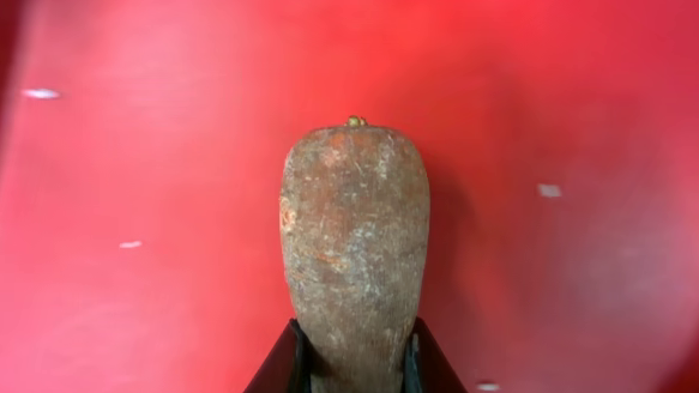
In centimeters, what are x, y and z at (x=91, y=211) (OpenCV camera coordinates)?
(-8.1, 0.5, 12.4)

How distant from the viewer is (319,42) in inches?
4.68

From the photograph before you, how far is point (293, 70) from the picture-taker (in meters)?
0.12

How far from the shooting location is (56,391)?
131 mm

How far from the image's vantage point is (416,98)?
12.1cm

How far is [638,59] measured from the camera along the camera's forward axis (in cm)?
12.0

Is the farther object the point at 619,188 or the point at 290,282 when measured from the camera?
the point at 619,188

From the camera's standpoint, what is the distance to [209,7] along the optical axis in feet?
0.39

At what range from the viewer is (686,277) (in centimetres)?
12.7

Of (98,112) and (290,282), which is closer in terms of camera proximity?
(290,282)

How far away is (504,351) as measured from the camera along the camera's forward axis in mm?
129

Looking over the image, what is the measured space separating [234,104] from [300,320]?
7.0cm

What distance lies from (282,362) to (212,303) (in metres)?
0.07

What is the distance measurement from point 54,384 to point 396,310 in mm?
126

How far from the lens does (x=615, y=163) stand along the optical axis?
0.12 m

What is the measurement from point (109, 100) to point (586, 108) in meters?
0.15

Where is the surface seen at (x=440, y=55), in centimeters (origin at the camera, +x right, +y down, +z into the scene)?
(2.8, -4.3, 11.9)

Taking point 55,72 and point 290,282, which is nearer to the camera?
point 290,282

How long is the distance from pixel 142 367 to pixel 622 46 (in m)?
0.19

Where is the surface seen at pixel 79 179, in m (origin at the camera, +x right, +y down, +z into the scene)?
(-0.084, -0.005, 0.123)

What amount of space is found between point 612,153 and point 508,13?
0.06 meters
